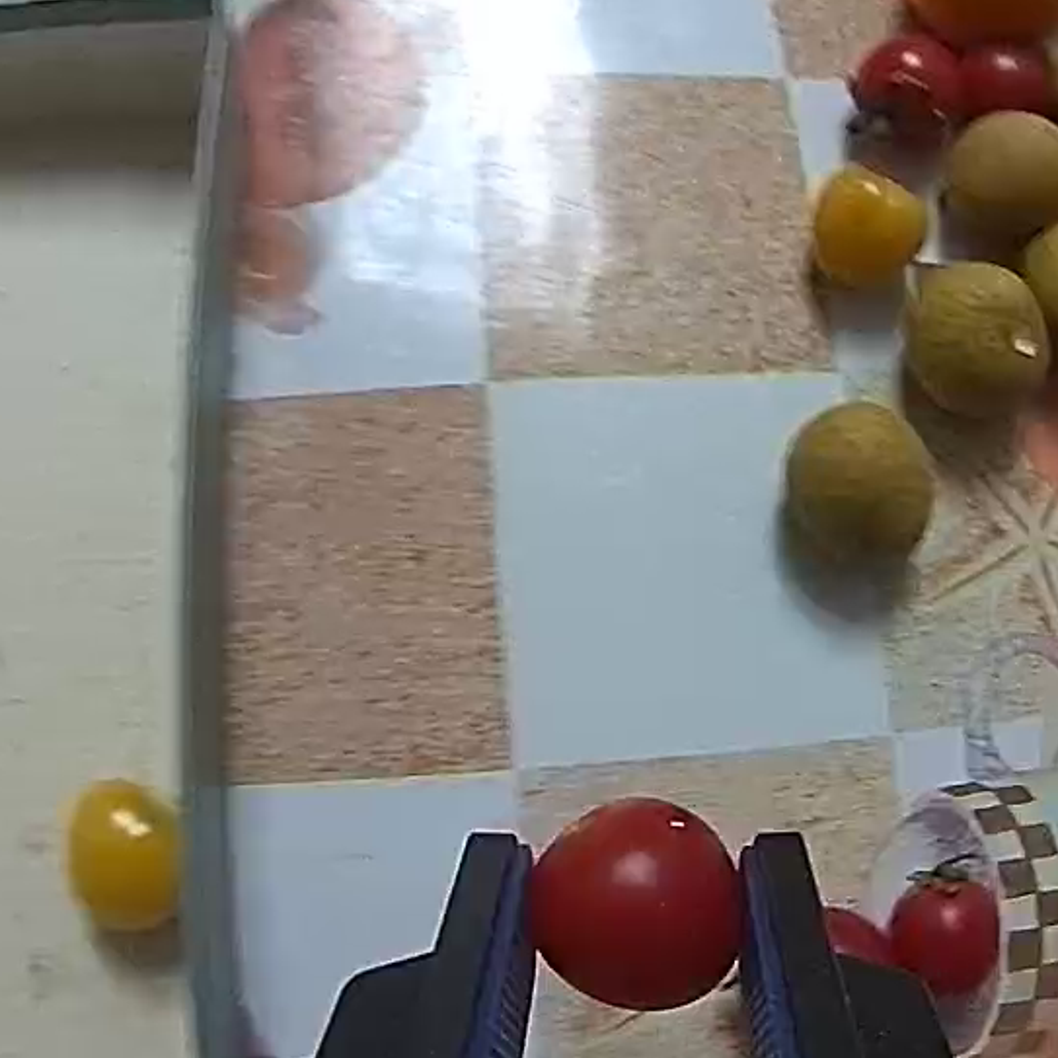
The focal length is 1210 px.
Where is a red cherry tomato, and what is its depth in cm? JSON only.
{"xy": [630, 897], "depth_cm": 11.2}
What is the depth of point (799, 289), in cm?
21.9
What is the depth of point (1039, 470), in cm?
21.6
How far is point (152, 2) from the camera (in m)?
0.18
